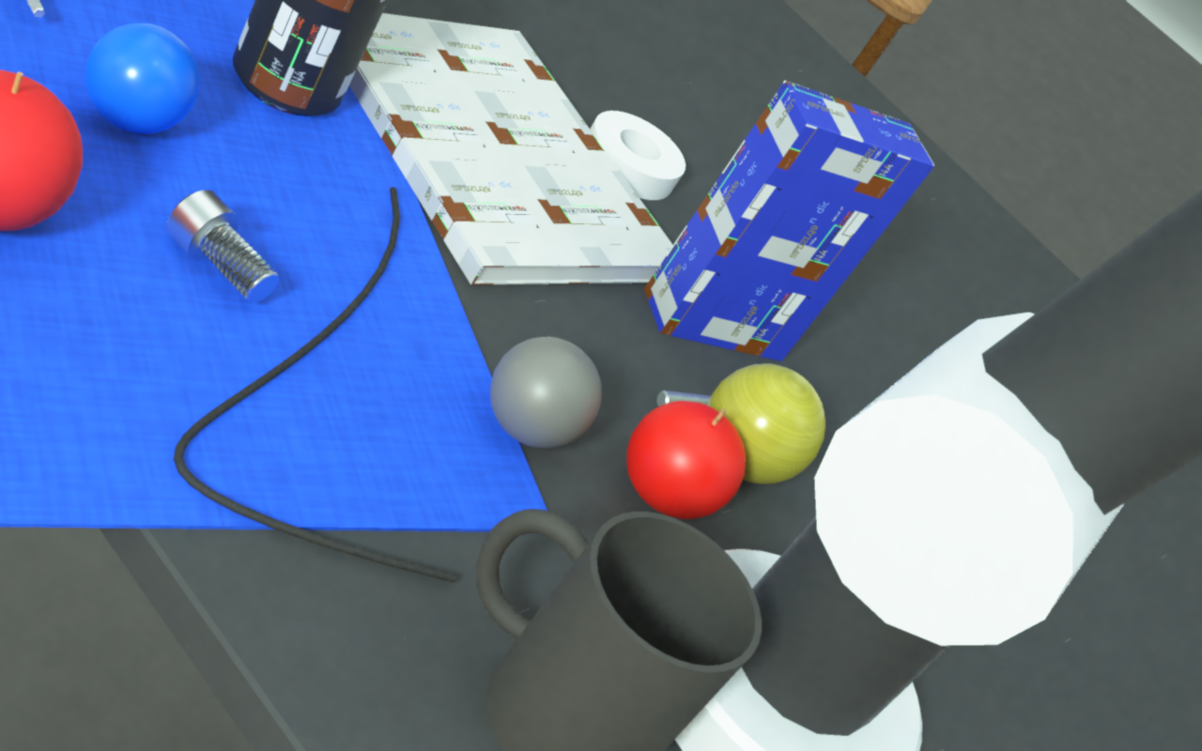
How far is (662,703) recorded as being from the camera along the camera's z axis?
23.00 inches

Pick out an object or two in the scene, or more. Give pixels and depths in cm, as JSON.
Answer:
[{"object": "book", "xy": [502, 158], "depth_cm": 92.5}]

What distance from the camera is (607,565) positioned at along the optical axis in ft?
2.097

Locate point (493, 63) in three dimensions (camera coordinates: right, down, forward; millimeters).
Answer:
(-72, -210, 1004)

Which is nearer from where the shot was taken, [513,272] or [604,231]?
[513,272]

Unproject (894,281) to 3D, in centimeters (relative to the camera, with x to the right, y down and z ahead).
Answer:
(21.7, -7.0, 110.2)

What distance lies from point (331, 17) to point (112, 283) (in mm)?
214

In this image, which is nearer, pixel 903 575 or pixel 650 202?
pixel 903 575

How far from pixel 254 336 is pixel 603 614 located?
254 mm

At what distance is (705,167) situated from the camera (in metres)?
1.084

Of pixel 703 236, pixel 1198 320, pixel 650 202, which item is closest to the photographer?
pixel 1198 320

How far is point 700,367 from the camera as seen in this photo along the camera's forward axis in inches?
35.39

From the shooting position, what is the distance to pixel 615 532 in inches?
24.35

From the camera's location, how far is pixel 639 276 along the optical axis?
0.926 m

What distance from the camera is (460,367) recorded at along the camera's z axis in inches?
30.97

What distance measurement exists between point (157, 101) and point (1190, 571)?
2.384ft

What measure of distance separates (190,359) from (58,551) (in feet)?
2.706

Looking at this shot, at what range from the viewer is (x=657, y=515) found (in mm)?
625
